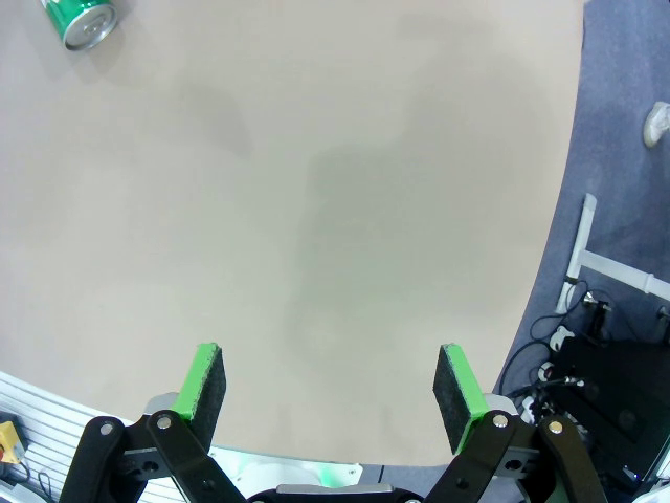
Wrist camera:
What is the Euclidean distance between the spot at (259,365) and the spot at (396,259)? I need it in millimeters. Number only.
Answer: 156
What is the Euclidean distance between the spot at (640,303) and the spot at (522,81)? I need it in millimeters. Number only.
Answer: 1865
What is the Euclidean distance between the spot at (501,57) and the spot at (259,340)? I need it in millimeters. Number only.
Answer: 344
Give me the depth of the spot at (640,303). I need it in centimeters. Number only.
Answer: 148.5
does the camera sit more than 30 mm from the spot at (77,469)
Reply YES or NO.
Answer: YES
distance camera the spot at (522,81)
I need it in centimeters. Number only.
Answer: 30.2
